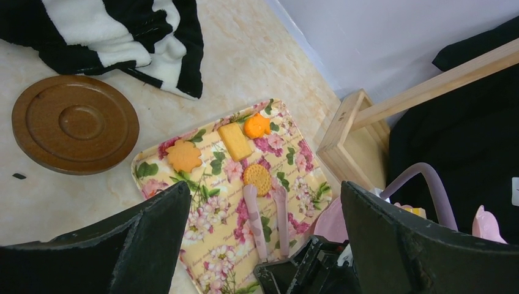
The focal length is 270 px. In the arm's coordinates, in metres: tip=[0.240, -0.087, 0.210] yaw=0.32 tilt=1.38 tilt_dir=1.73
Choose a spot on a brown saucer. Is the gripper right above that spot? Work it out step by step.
Brown saucer: at (76, 120)
Spot straight below the gripper: (145, 226)
Gap right in the image ≈ -0.090 m
Gap up in the image ≈ 0.096 m
Image right, in the arm's axes = (cos(yaw), sin(yaw)) = (cos(0.32), sin(0.32)) = (0.949, 0.315)
Image up, in the arm's axes = (-sin(yaw), cos(yaw)) = (-0.315, 0.949)
Move = gap right × image right + gap up × image up = -0.090 × (0.949, 0.315) + 0.096 × (-0.315, 0.949) = (-0.116, 0.063) m
Target = tip + move = (0.240, -0.087) + (-0.116, 0.063) = (0.124, -0.024) m
Length of the move = √((-0.116)² + 0.063²) = 0.132 m
Lined up (within 0.02 m)? 0.132 ≥ 0.02, so no
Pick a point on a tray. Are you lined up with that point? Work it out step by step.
Tray: at (218, 256)
Spot straight below the gripper: (145, 226)
Gap right in the image ≈ 0.093 m
Gap up in the image ≈ -0.028 m
Image right, in the arm's axes = (cos(yaw), sin(yaw)) = (cos(0.32), sin(0.32)) = (0.949, 0.315)
Image up, in the arm's axes = (-sin(yaw), cos(yaw)) = (-0.315, 0.949)
Move = gap right × image right + gap up × image up = 0.093 × (0.949, 0.315) + (-0.028) × (-0.315, 0.949) = (0.097, 0.003) m
Target = tip + move = (0.240, -0.087) + (0.097, 0.003) = (0.337, -0.084) m
Length of the move = √(0.097² + 0.003²) = 0.097 m
Lined up (within 0.02 m)? 0.097 ≥ 0.02, so no
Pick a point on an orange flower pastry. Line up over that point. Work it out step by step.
Orange flower pastry: at (184, 153)
Spot straight below the gripper: (145, 226)
Gap right in the image ≈ 0.026 m
Gap up in the image ≈ 0.089 m
Image right, in the arm's axes = (cos(yaw), sin(yaw)) = (cos(0.32), sin(0.32)) = (0.949, 0.315)
Image up, in the arm's axes = (-sin(yaw), cos(yaw)) = (-0.315, 0.949)
Move = gap right × image right + gap up × image up = 0.026 × (0.949, 0.315) + 0.089 × (-0.315, 0.949) = (-0.003, 0.093) m
Target = tip + move = (0.240, -0.087) + (-0.003, 0.093) = (0.237, 0.006) m
Length of the move = √((-0.003)² + 0.093²) = 0.093 m
Lined up before the move (within 0.02 m)? 0.093 ≥ 0.02, so no
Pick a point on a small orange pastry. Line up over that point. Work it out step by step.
Small orange pastry: at (256, 125)
Spot straight below the gripper: (145, 226)
Gap right in the image ≈ 0.133 m
Gap up in the image ≈ 0.166 m
Image right, in the arm's axes = (cos(yaw), sin(yaw)) = (cos(0.32), sin(0.32)) = (0.949, 0.315)
Image up, in the arm's axes = (-sin(yaw), cos(yaw)) = (-0.315, 0.949)
Move = gap right × image right + gap up × image up = 0.133 × (0.949, 0.315) + 0.166 × (-0.315, 0.949) = (0.074, 0.199) m
Target = tip + move = (0.240, -0.087) + (0.074, 0.199) = (0.314, 0.112) m
Length of the move = √(0.074² + 0.199²) = 0.212 m
Lined up before the move (within 0.02 m)? 0.212 ≥ 0.02, so no
